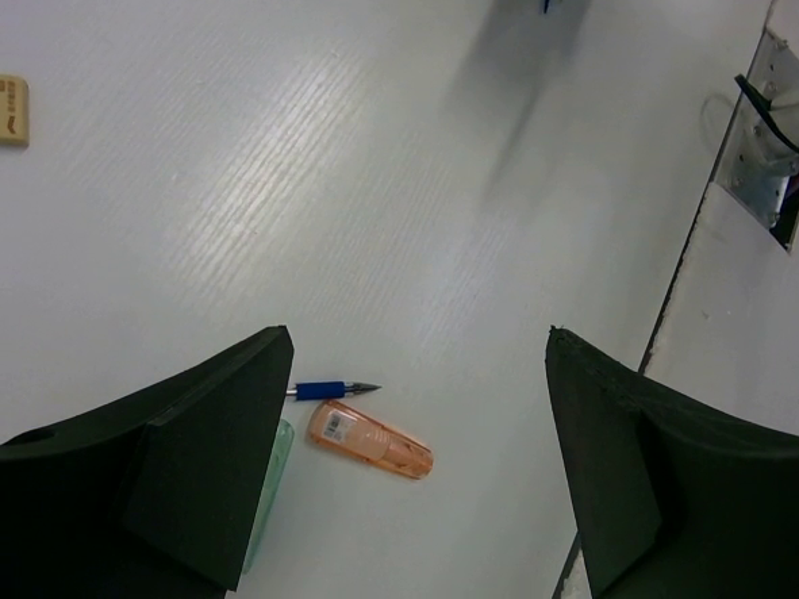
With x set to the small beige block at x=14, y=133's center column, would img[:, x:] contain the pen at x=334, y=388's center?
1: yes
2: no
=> 1
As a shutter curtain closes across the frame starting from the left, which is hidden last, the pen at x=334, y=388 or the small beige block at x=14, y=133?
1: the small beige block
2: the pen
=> 2
